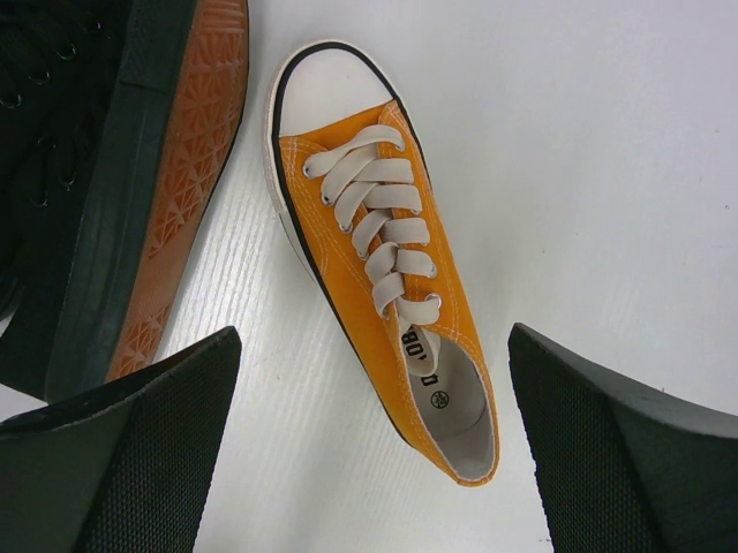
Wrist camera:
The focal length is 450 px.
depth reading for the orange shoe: 22.0 cm.
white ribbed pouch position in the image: Not in frame.
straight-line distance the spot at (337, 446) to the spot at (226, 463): 7.1 cm.
